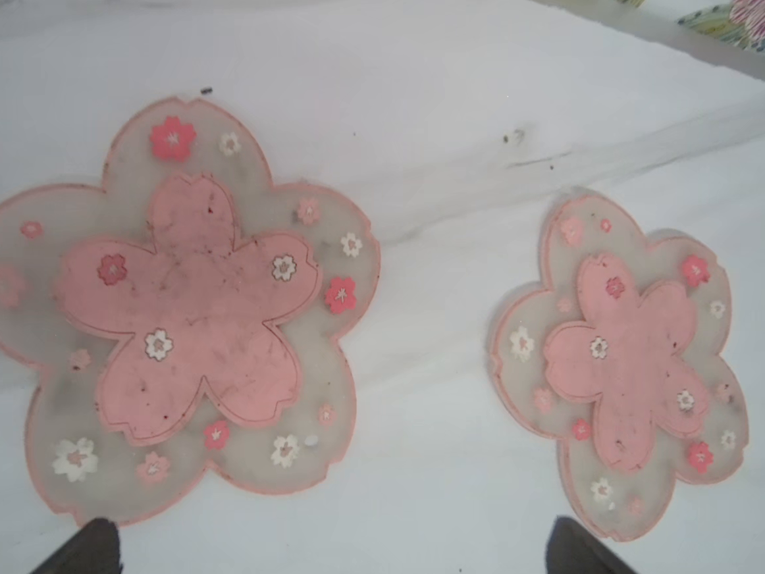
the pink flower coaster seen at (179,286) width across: 13.7 cm
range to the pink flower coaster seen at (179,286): 17.3 cm
